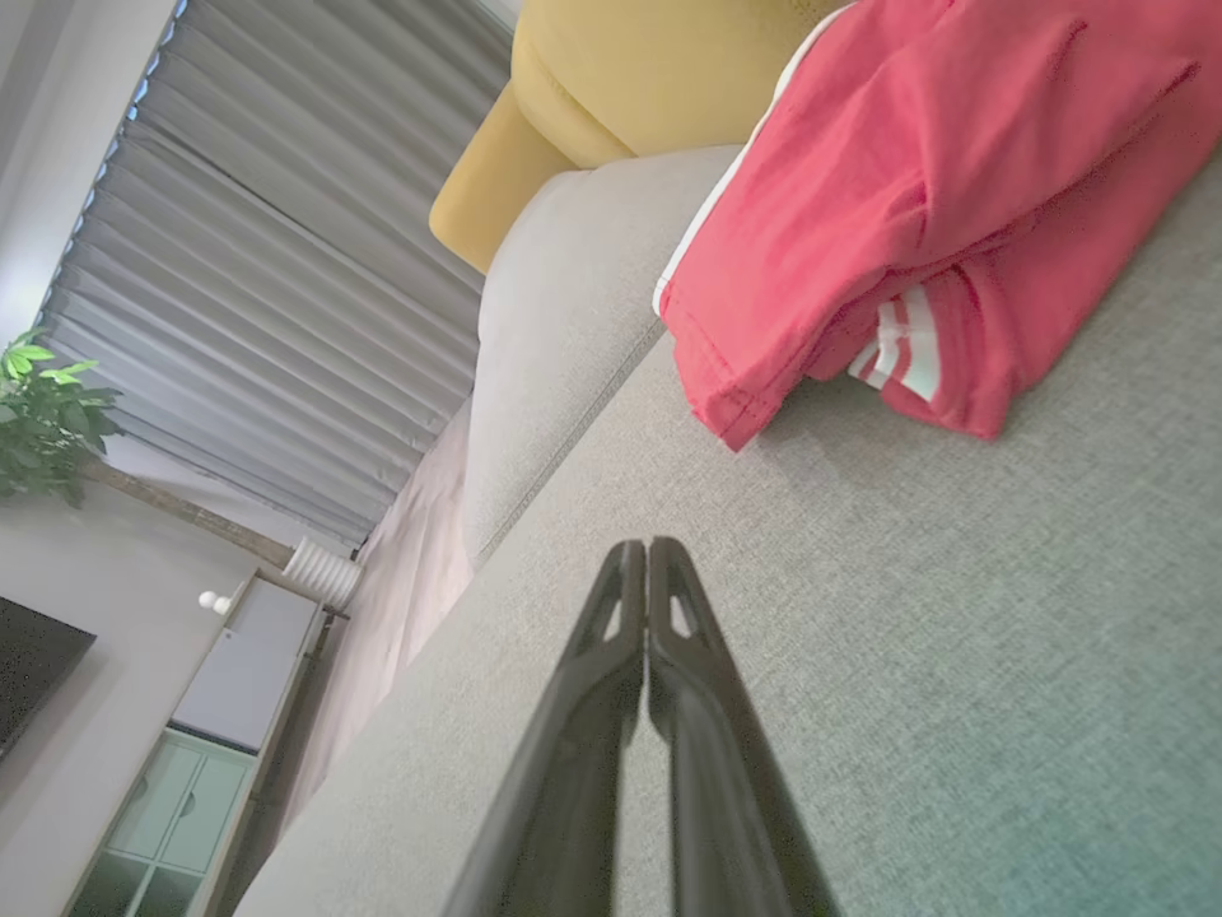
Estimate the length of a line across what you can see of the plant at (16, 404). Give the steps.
Physical size ≈ 69.3 cm
Edges: (11, 343), (25, 495)
Size in pixels = √((25 − 11)² + (495 − 343)²) = 153 px
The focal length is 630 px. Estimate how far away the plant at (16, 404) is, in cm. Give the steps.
Depth = focal length × physical size / size in pixels = 630 × 69.3 / 153 = 285.4 cm
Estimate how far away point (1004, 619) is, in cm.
14.2
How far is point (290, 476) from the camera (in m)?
3.796
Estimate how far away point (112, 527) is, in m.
2.907
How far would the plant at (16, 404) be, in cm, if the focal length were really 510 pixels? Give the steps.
Depth = focal length × physical size / size in pixels = 510 × 69.3 / 153 = 231.0 cm
